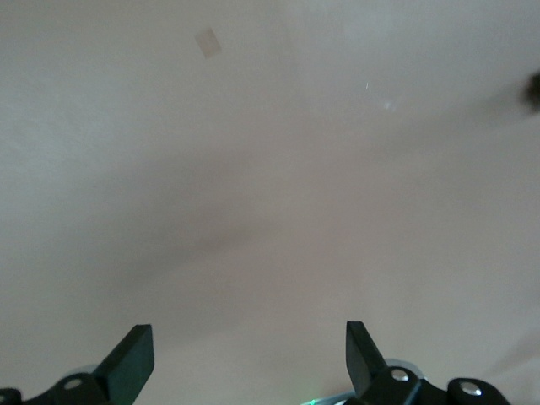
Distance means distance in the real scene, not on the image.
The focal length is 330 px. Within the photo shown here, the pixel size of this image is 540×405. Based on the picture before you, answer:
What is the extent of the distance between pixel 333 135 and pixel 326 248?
0.574 feet

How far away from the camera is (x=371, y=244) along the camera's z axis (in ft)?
1.677

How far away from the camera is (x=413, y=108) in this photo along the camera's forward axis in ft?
1.439

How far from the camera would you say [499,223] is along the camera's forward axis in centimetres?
50.7

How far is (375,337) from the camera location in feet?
1.909

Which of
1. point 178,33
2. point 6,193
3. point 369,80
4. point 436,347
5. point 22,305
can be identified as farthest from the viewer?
point 436,347

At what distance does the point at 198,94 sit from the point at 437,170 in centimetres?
35.1

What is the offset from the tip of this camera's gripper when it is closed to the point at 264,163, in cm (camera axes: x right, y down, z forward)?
(-0.1, -12.2, 29.4)

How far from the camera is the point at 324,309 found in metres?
0.553

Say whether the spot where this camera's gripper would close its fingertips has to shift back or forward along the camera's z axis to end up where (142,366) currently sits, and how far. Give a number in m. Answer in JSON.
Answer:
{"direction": "back", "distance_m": 0.027}

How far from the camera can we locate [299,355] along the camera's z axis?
589 millimetres

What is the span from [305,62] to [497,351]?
0.622m

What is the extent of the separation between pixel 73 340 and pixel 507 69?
0.778m

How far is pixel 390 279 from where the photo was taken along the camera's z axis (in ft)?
1.763

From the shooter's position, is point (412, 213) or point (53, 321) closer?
point (412, 213)

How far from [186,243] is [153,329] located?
0.587 feet

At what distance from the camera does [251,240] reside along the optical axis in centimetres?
50.0

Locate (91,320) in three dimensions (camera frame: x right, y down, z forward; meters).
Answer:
(-0.303, 0.191, 0.542)

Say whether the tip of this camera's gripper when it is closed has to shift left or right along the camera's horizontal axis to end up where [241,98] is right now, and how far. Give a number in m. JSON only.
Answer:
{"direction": "left", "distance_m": 0.030}

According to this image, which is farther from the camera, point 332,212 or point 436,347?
point 436,347

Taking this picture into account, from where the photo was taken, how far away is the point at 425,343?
592 millimetres

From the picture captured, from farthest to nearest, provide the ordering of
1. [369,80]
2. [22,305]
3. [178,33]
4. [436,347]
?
[436,347] > [22,305] > [369,80] > [178,33]

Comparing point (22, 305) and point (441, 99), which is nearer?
point (441, 99)

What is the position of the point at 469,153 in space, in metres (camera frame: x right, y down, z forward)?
(0.282, -0.076, 0.464)

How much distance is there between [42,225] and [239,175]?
0.990 ft

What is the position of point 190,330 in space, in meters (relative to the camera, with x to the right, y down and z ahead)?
(-0.141, 0.213, 0.558)

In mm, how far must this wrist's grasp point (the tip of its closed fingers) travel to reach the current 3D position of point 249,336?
437
